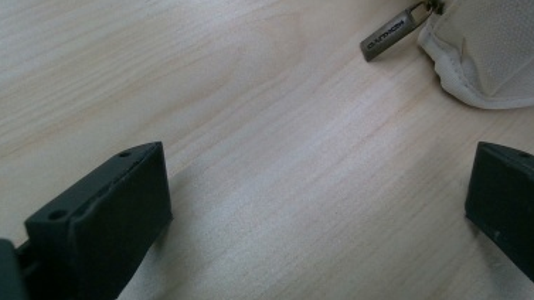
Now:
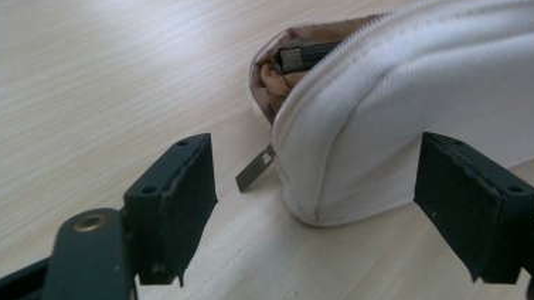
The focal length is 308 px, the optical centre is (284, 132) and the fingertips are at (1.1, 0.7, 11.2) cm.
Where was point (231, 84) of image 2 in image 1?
out of view
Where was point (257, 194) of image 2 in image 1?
[390, 65]
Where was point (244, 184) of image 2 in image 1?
[374, 51]
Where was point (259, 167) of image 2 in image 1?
[404, 27]
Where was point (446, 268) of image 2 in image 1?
out of view
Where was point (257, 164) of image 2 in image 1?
[400, 23]
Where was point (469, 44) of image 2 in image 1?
out of view
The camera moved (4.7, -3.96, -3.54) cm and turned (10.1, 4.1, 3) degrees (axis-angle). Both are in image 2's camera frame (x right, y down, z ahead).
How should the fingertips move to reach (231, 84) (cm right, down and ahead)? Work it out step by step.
Match in image 1: out of view, so can't triangulate
Estimated depth ≈ 21.0 cm
Right of the camera = (x - centre x) * depth / focal length = (231 - 284) * 21.0 / 308 = -3.6 cm
Down from the camera = (y - centre y) * depth / focal length = (84 - 132) * 21.0 / 308 = -3.3 cm
From the fingertips = (right, down, depth) - fingertips = (-3.6, -3.3, 21.0) - (1.1, 0.7, 11.2) = (-4.7, -4.0, 9.8) cm
Is that point where the fingertips would close? no
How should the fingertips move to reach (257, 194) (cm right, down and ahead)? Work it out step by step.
Match in image 1: (390, 65)
Lens distortion: small
Corrected for the turn = (390, 65) rotated by (-10.1, -4.1, -3) degrees = (362, 117)
Shift in x = 362 - 257 = 105 px
Pixels from centre = 362 - 284 = 78 px
Depth = (focal length * move right - pixels from centre * move ahead) / shift = (308 * 4.7 - 78 * (-3.54)) / 105 = (1447.6 - (-276.12)) / 105 = 1723.72 / 105 = 16.4 cm
Right of the camera = (x - centre x) * depth / focal length = (257 - 284) * 16.4 / 308 = -1.4 cm
Down from the camera = (y - centre y) * depth / focal length = (194 - 132) * 16.4 / 308 = 3.3 cm
From the fingertips = (right, down, depth) - fingertips = (-1.4, 3.3, 16.4) - (1.1, 0.7, 11.2) = (-2.5, 2.6, 5.2) cm
Is that point where the fingertips would close? no
